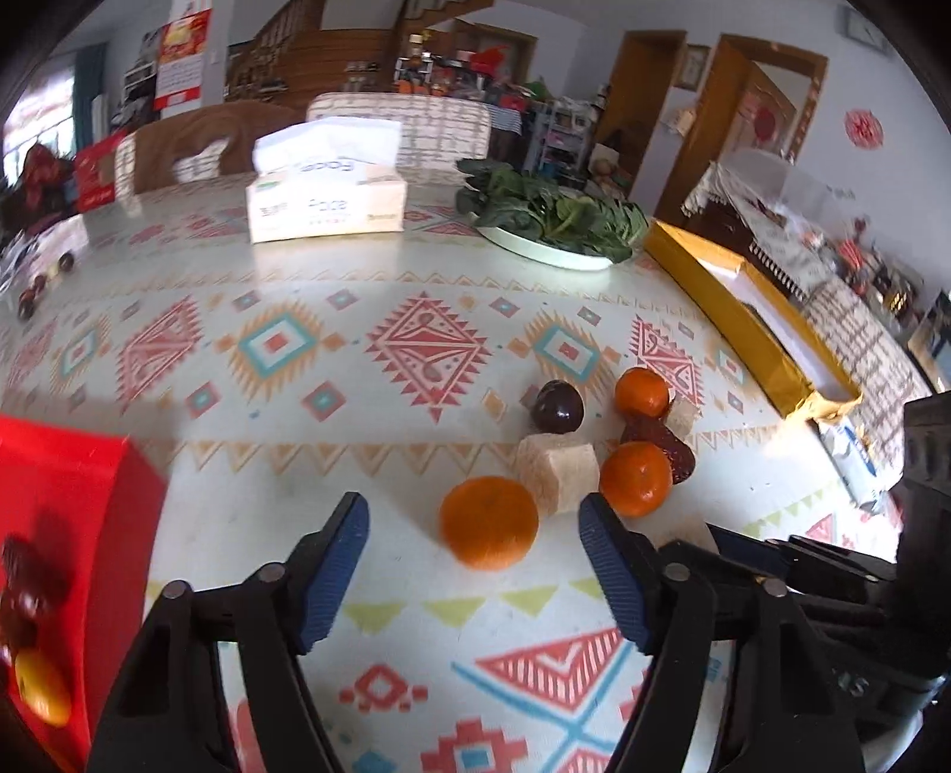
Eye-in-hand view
- is the orange at (487,516) thinner than 2cm across
Return JSON.
- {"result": false}
- depth from camera for the yellow box at (691,258)
(Unit: cm) Return JSON.
- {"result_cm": 34.9}
- Estimate how far from the lens the orange at (487,516) is. (Unit: cm) Return JSON.
- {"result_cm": 11.8}
- Measure how far the orange at (487,516) and the yellow box at (691,258) are from each other. (Unit: cm) Return JSON.
- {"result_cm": 39.7}
